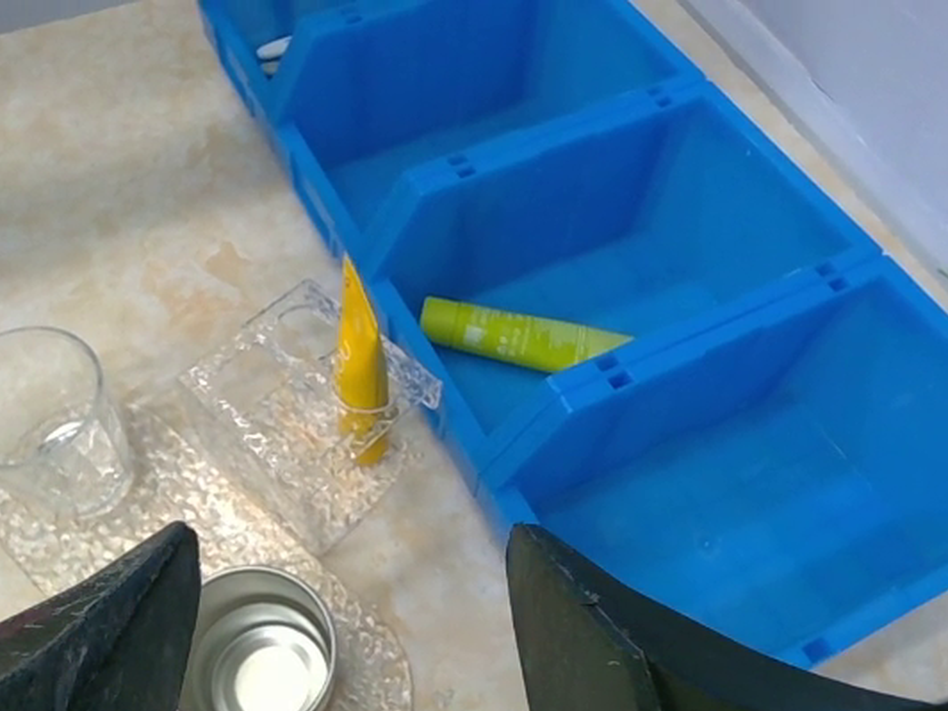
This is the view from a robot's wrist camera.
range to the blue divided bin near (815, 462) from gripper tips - 415 millimeters
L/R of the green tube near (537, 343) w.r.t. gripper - Right
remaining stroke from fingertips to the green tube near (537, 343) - 272 millimeters
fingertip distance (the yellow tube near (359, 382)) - 236 millimeters
